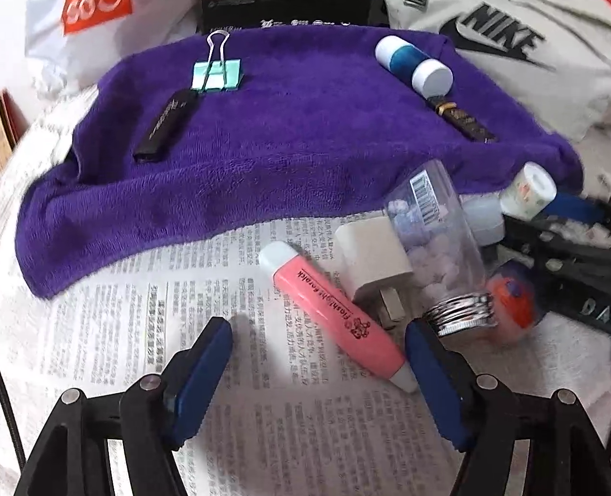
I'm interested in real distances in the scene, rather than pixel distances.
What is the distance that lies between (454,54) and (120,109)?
31.4 centimetres

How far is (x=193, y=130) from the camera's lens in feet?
0.612

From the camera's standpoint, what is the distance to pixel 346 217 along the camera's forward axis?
154 millimetres

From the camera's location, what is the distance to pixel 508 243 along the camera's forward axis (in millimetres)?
130

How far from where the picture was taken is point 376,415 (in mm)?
103

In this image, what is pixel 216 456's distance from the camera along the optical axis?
0.301 ft

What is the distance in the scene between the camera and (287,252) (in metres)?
0.129

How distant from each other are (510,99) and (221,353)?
0.271 m

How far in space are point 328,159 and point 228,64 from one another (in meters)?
0.158

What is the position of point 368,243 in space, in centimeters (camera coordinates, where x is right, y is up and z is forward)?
(2.5, 0.2, 11.8)

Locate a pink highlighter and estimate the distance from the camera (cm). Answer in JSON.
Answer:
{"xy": [339, 311], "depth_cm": 11.5}

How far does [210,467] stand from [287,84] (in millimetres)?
257

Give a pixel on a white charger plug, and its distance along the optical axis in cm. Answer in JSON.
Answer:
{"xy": [373, 263], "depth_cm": 11.4}

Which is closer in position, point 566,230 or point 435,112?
point 566,230

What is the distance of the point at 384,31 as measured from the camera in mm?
243

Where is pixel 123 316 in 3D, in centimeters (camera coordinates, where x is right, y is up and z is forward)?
(-8.8, -3.3, 12.2)

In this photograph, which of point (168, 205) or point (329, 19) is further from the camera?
point (329, 19)

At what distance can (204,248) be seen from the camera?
143mm

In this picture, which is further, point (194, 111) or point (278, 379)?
point (194, 111)

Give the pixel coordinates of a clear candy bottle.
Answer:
(441, 248)
